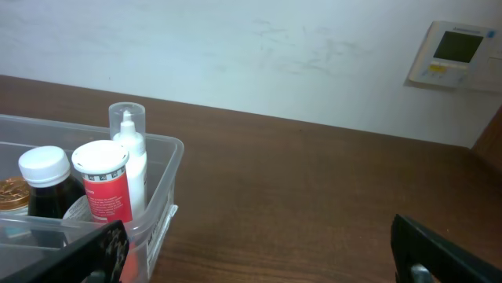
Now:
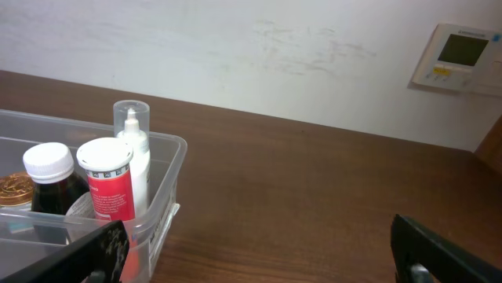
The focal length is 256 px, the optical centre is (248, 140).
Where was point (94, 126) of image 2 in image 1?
[90, 129]
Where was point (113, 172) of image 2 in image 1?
[109, 175]
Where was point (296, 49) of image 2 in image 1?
[292, 49]
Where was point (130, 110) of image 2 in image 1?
[126, 112]
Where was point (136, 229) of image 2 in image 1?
[134, 231]
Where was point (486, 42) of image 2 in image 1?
[481, 38]
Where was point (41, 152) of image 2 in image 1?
[37, 155]
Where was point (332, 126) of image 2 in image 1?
[329, 125]
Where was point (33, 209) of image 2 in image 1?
[29, 213]
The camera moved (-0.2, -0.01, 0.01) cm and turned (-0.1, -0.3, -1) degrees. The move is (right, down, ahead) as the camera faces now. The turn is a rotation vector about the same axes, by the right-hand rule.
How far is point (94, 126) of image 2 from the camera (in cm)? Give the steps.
Same point in image 1: (90, 129)
Lens distortion: small
Without the rotation = (90, 129) rotated by (0.1, 0.3, 1) degrees = (92, 126)
Disparity in x = 92 - 94 = -2 px, too small to triangulate
Depth ≈ 27.6 cm
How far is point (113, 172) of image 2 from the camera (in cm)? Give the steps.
Same point in image 1: (109, 175)
Lens distortion: small
Without the rotation = (109, 175) rotated by (0.1, 0.3, 1) degrees = (110, 172)
Disparity in x = 110 - 113 = -3 px, too small to triangulate
Depth ≈ 16.3 cm
